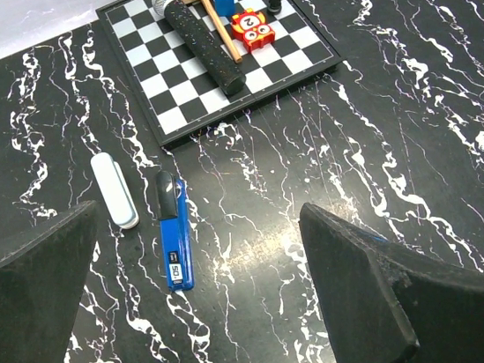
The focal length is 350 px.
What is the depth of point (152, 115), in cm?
52.6
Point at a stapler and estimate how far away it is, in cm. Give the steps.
Position in the image: (173, 237)
Opposite edges: (170, 174), (180, 289)
Size in pixels = sqrt((180 - 170)^2 + (289 - 174)^2) = 115 px
Physical size: about 14.4 cm
Depth = focal length * physical size / size in pixels = 350 * 14.4 / 115 = 43.8 cm
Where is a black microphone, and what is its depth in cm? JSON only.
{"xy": [201, 40], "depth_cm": 52.4}
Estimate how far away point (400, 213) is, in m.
0.449
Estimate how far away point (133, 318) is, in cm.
43.5
